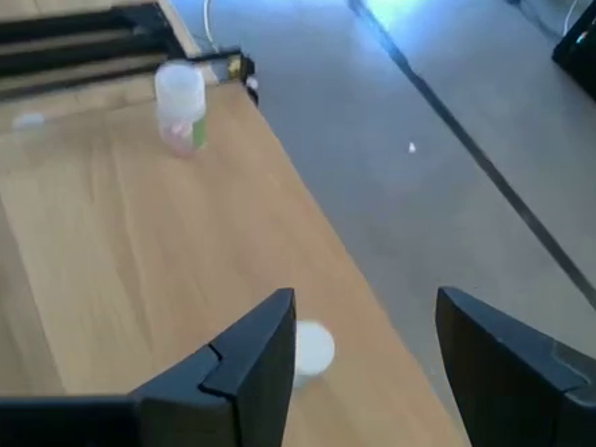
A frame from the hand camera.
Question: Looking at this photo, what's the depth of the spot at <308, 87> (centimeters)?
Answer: Roughly 187.9 centimeters.

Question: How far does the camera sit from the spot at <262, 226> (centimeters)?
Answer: It's 32.2 centimeters away.

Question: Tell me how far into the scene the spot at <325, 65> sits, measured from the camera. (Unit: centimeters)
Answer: Estimated at 197.5 centimeters.

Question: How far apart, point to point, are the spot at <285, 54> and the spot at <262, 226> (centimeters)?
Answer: Approximately 180.5 centimeters.

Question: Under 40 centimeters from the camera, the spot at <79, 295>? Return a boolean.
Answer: true

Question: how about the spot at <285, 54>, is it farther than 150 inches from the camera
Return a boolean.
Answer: false

